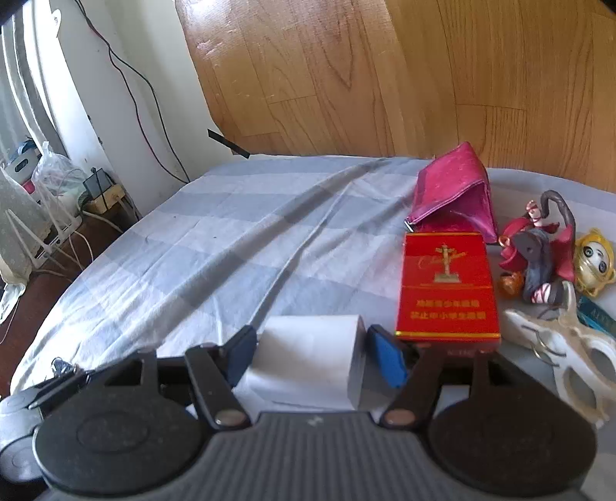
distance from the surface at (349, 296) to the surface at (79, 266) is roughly 62.1 centimetres
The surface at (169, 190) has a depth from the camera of 62.3 centimetres.
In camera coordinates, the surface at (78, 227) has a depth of 49.1 centimetres.
